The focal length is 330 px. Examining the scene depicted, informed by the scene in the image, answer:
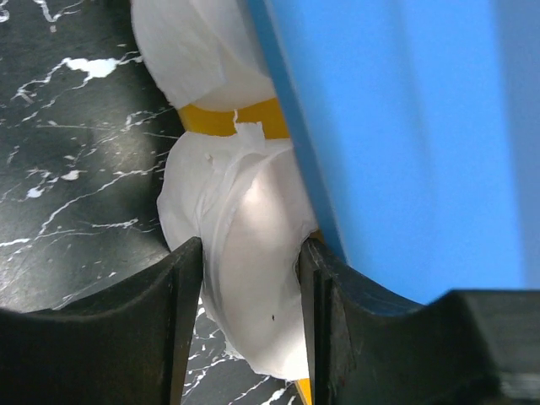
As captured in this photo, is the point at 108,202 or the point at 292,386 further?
the point at 292,386

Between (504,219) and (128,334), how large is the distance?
0.194 m

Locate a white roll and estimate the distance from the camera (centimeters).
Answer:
[245,212], 12.6 centimeters

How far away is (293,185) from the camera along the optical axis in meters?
0.133

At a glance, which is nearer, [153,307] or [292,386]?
[153,307]

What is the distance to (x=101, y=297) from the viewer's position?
7.9 cm

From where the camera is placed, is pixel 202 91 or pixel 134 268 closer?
pixel 202 91

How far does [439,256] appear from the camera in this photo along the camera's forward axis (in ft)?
0.512

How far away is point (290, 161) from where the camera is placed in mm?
131

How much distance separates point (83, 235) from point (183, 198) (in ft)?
0.288

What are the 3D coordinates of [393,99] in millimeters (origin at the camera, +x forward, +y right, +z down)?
(129, 48, -42)

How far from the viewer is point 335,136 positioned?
0.389 feet

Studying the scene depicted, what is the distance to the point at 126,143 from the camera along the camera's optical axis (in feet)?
0.713

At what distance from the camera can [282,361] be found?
14.3cm

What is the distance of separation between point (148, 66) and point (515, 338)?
217mm

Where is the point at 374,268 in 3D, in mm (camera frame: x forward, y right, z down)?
(137, 43, 26)

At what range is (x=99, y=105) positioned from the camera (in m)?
0.207

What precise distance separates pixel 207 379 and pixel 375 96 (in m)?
0.248
